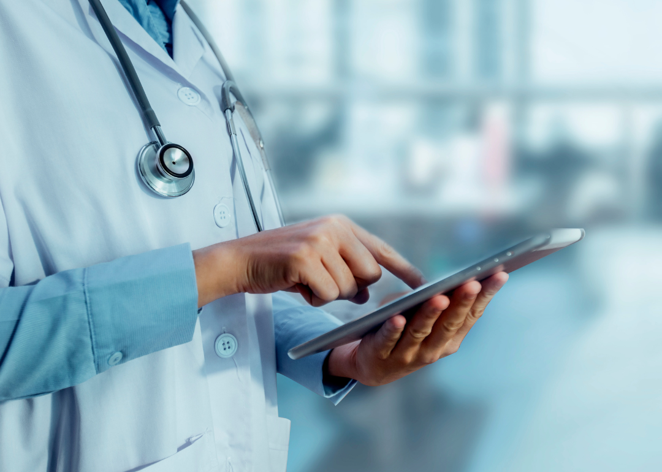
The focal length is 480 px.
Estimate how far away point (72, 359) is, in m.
0.32
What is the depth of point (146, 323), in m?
0.33
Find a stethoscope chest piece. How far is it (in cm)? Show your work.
Position in the image: (166, 168)
Endpoints: (140, 149), (190, 187)
Size in pixels = √((190 − 140)² + (187 − 149)²) = 63 px
Real size ≈ 5.0 cm
Distance = focal length × real size ÷ size in pixels = 480 × 5.0 ÷ 63 = 38.1 cm
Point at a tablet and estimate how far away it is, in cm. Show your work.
Position in the image: (442, 286)
Endpoints: (289, 355), (583, 230)
Size in pixels = √((583 − 289)² + (355 − 230)²) = 319 px
Real size ≈ 21.4 cm
Distance = focal length × real size ÷ size in pixels = 480 × 21.4 ÷ 319 = 32.2 cm
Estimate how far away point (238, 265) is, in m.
0.35
